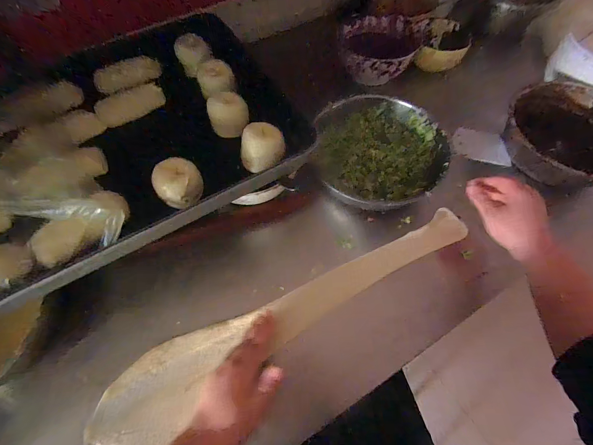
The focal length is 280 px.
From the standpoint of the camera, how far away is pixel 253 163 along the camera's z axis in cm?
38.6

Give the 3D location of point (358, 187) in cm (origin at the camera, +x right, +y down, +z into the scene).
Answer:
(11.0, -6.3, 50.4)

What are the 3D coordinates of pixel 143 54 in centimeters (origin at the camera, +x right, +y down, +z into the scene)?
(-28.6, -31.3, 53.0)

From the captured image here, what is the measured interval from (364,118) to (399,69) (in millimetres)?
158

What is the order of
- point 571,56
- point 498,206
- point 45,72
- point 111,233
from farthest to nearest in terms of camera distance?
point 571,56 → point 45,72 → point 498,206 → point 111,233

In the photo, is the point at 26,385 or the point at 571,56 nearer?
the point at 26,385

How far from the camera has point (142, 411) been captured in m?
0.36

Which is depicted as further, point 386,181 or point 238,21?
point 238,21

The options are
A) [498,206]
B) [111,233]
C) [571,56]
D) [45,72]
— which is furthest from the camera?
[571,56]

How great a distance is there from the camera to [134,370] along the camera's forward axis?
15.02 inches

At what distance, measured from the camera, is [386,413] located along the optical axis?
356 millimetres

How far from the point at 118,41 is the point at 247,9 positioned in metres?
0.29

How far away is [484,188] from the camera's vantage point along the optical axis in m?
0.39

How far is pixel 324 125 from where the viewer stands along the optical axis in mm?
519

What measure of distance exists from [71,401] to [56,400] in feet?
0.07

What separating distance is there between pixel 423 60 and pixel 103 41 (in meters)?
0.63

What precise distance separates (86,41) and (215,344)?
1.700 feet

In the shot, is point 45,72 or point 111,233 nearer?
point 111,233

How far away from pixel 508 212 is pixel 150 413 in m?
0.52

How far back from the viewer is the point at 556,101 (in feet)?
1.78

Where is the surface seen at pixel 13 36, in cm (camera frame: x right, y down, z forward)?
(-38.0, -25.0, 38.0)

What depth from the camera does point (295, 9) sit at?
0.67 meters

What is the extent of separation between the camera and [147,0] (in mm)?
513
